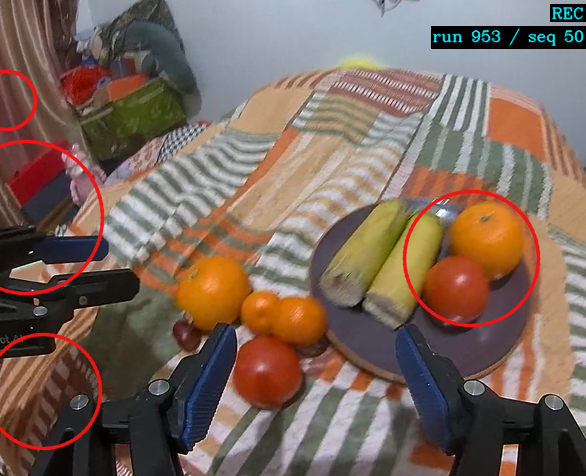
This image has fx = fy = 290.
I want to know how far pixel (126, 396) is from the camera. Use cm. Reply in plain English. Around 17.7 centimetres.
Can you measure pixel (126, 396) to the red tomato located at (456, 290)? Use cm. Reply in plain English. Best guess: 25.7 centimetres.
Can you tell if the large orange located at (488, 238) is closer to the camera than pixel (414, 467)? No.
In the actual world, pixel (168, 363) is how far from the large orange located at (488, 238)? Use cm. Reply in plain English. ~27.2 centimetres
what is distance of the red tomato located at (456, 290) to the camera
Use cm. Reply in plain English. Around 17.3 centimetres.
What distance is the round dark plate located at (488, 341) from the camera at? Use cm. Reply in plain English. It's about 16.7 centimetres away.
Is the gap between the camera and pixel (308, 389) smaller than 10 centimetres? No.
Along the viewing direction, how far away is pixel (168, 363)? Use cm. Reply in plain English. Maybe 20.8 centimetres.
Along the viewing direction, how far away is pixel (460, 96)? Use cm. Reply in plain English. Roughly 44.2 centimetres from the viewpoint.
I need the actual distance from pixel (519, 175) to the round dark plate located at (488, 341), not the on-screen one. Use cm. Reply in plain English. About 26.6 centimetres.
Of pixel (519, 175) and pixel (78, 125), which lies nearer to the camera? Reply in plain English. That would be pixel (519, 175).
